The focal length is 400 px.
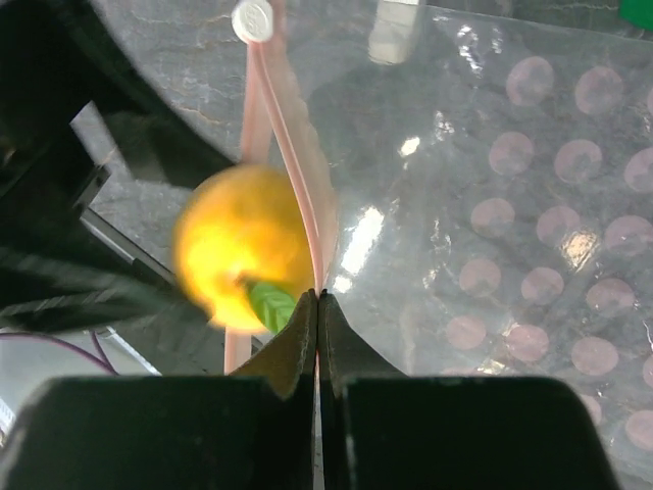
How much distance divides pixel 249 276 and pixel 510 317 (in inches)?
8.55

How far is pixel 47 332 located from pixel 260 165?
0.393 ft

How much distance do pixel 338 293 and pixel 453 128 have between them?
16.7 centimetres

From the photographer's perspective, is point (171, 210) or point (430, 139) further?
point (171, 210)

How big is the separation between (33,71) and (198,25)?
0.263 metres

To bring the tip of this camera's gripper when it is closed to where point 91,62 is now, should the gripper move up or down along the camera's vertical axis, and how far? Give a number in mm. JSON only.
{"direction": "up", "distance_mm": 101}

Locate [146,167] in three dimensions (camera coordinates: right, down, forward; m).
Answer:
(-0.097, -0.043, 0.217)

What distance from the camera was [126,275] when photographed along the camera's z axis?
0.509 ft

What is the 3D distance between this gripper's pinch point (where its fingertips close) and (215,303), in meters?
0.047

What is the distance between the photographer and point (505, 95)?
0.885ft

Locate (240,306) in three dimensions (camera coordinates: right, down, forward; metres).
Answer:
(-0.035, 0.025, 0.164)

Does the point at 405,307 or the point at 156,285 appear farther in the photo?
the point at 405,307

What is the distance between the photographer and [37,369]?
65.8cm

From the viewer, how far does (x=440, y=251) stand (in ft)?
1.015

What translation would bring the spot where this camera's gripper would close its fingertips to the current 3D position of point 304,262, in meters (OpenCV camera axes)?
(-0.006, -0.014, 0.017)

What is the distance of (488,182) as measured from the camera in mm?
284

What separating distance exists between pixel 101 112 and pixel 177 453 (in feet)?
0.676

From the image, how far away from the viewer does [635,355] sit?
260 mm

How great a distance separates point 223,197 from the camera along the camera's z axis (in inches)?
6.61

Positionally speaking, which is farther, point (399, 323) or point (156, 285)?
point (399, 323)

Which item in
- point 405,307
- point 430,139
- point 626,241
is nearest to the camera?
point 626,241

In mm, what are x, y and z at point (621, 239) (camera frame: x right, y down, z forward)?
(190, -4, 253)

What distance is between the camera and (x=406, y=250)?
0.322 metres

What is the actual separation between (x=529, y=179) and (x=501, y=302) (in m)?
0.091

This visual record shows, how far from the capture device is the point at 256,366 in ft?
0.265

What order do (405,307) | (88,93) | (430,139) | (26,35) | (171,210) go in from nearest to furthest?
(26,35) < (88,93) < (430,139) < (405,307) < (171,210)

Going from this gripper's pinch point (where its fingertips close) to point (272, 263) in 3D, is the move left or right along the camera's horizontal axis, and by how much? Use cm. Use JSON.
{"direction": "left", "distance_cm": 1.9}
